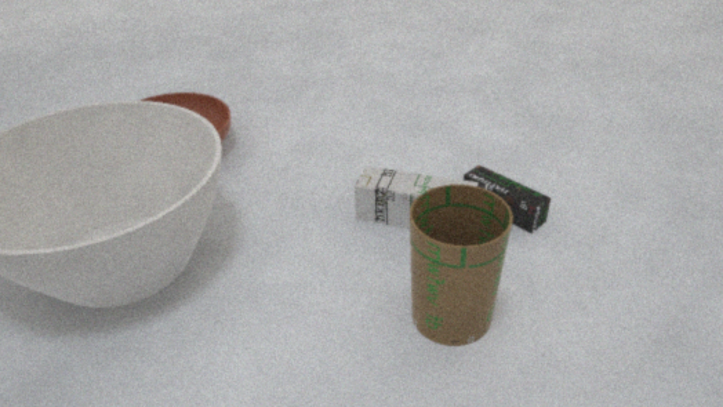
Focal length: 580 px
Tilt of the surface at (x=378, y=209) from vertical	0 deg
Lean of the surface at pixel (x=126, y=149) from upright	24 deg
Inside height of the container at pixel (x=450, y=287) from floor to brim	6 centimeters
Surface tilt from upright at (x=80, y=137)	20 deg
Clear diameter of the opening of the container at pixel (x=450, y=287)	4 centimeters
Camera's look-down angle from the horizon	37 deg
